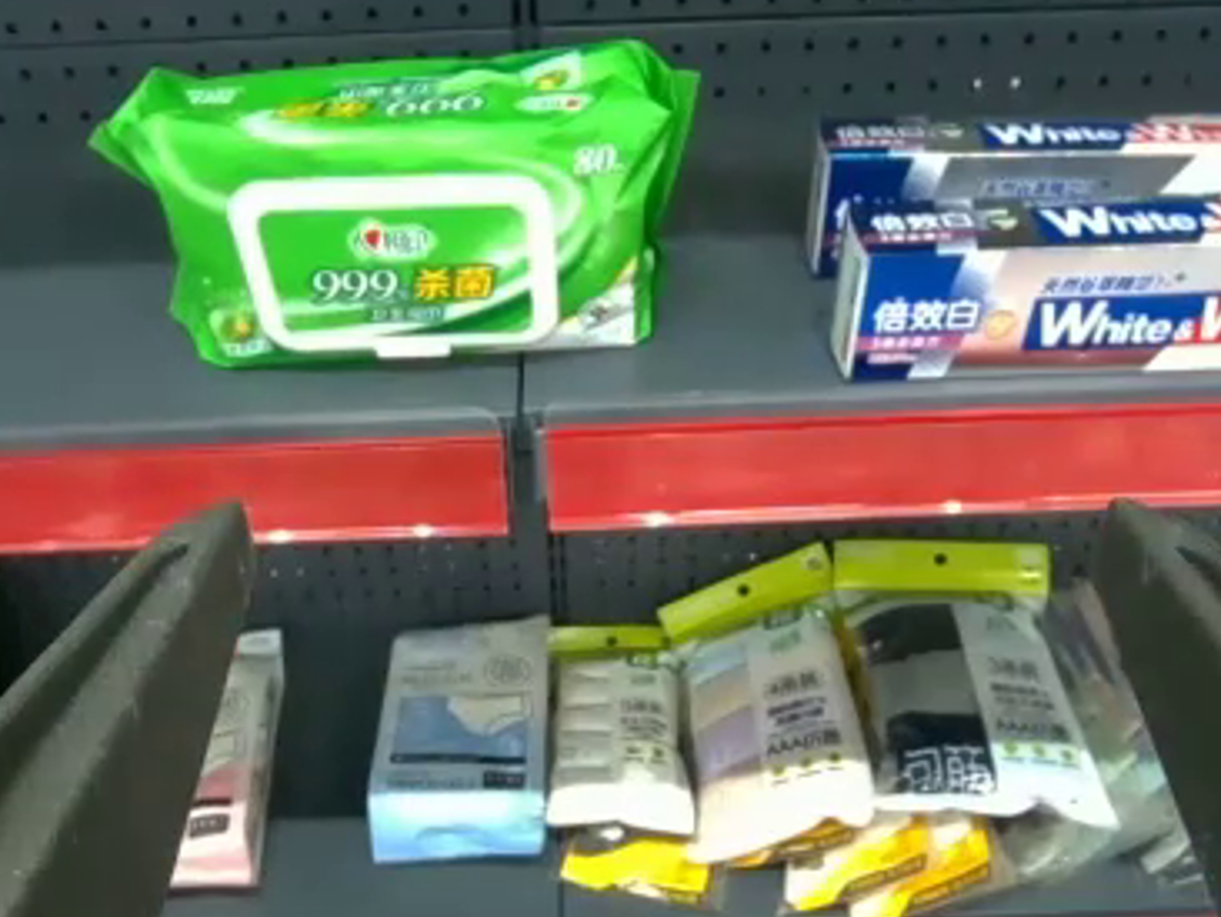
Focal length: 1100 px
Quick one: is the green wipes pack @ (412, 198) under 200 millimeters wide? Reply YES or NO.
YES.
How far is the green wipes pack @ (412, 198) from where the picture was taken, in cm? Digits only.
38.8
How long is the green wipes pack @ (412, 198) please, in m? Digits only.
0.184
